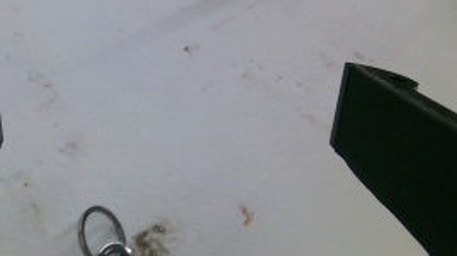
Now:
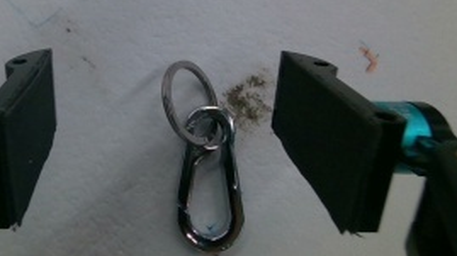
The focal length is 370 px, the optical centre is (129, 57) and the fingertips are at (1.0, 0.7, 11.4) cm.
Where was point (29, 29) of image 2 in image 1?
out of view
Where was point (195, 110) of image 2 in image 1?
[106, 245]
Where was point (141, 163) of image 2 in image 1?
out of view
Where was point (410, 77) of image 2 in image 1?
[278, 231]
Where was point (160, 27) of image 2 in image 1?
[91, 186]
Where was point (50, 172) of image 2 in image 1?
out of view
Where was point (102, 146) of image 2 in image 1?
out of view
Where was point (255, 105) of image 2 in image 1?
[156, 248]
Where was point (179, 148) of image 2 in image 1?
out of view
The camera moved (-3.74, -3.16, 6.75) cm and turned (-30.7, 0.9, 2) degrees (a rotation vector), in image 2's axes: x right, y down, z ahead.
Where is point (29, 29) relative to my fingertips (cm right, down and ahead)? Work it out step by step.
In image 1: out of view, so can't triangulate
Depth by eye ≈ 14.9 cm
Right of the camera = (x − centre x) × depth ÷ focal length = (29 − 129) × 14.9 ÷ 370 = -4.0 cm
Down from the camera = (y − centre y) × depth ÷ focal length = (29 − 57) × 14.9 ÷ 370 = -1.1 cm
From the fingertips = (right, down, depth) − fingertips = (-4.0, -1.1, 14.9) − (1.0, 0.7, 11.4) = (-5.0, -1.8, 3.5) cm
Between the fingers? no
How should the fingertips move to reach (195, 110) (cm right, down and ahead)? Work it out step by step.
In image 1: (106, 245)
Lens distortion: small
With the camera's turn undone = (106, 245) rotated by (30.7, -0.9, -2) degrees = (105, 33)
Disparity in x = 105 − 195 = -90 px
Pixels from centre = 105 − 129 = -24 px
Depth = (focal length × move right − pixels from centre × move ahead) ÷ disparity = (370 × (-3.74) − (-24) × 6.75) ÷ (-90) = (-1383.8 − (-162)) ÷ (-90) = -1221.8 ÷ (-90) = 13.6 cm
Right of the camera = (x − centre x) × depth ÷ focal length = (195 − 129) × 13.6 ÷ 370 = 2.4 cm
Down from the camera = (y − centre y) × depth ÷ focal length = (110 − 57) × 13.6 ÷ 370 = 1.9 cm
From the fingertips = (right, down, depth) − fingertips = (2.4, 1.9, 13.6) − (1.0, 0.7, 11.4) = (1.4, 1.2, 2.2) cm
Between the fingers? no
